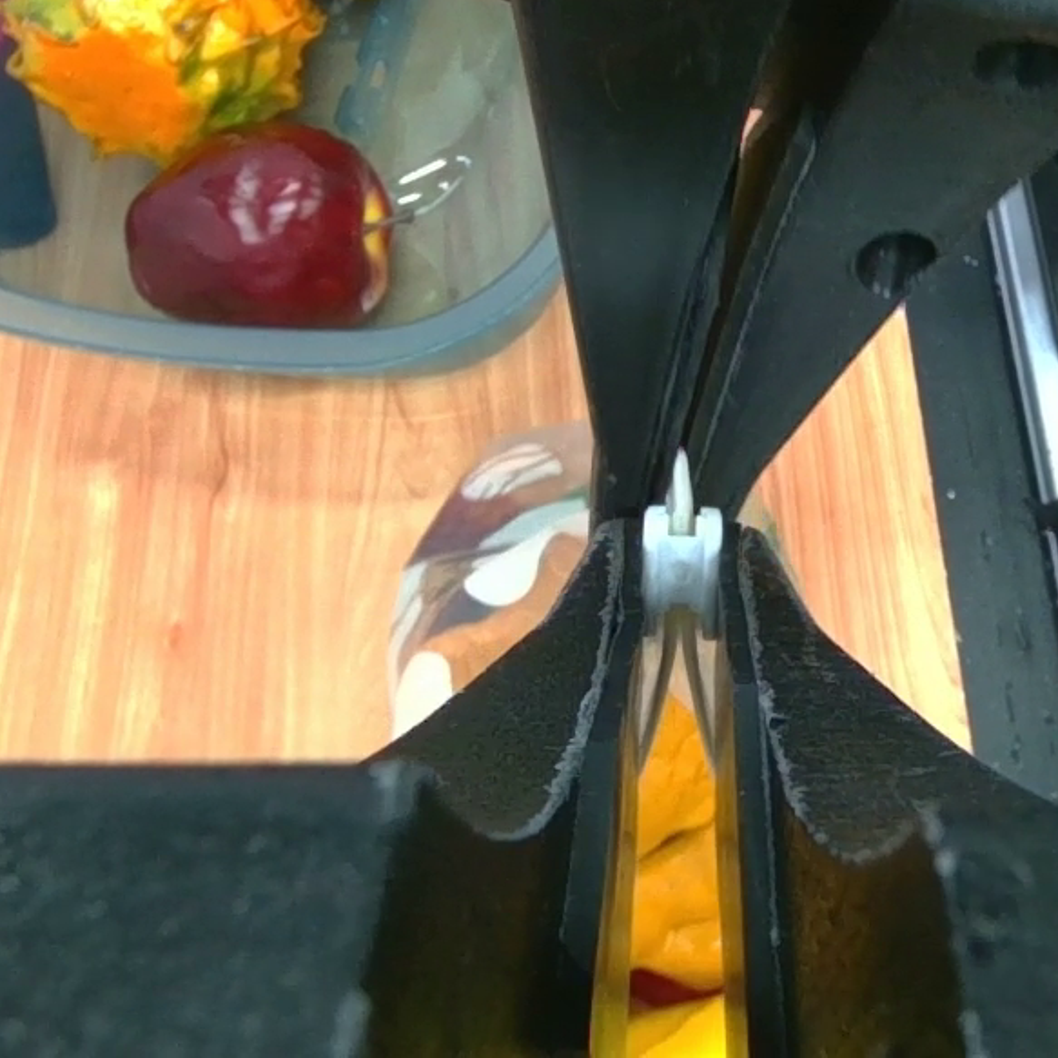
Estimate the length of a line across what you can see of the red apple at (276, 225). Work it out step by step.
Actual span ~ 8.6 cm
Endpoints: (126, 225), (391, 225)
Apparent span = 391 - 126 = 265 px
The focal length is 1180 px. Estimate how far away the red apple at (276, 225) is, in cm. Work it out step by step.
Distance from the camera = focal length * actual span / apparent span = 1180 * 8.6 / 265 = 38.3 cm
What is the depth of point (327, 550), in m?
0.41
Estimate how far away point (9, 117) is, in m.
0.45
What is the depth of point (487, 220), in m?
0.45
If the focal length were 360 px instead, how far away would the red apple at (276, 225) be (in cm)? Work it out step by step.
Distance from the camera = focal length * actual span / apparent span = 360 * 8.6 / 265 = 11.7 cm
